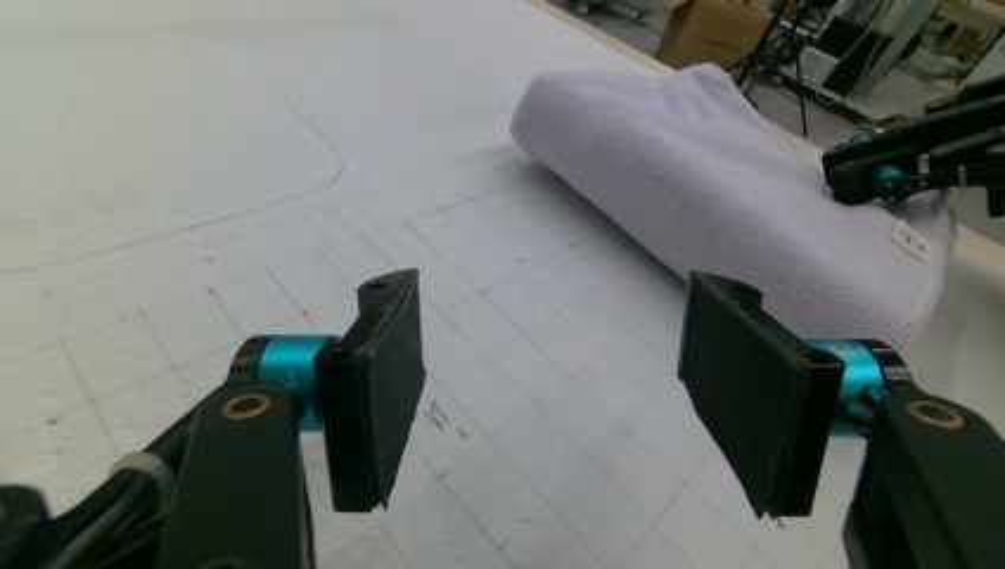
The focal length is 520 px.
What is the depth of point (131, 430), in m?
0.130
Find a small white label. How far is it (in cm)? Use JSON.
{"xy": [909, 238], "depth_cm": 24.2}
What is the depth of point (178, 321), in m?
0.156
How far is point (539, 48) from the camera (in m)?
0.427
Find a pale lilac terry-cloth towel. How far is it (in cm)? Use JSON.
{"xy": [660, 145], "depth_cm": 22.7}
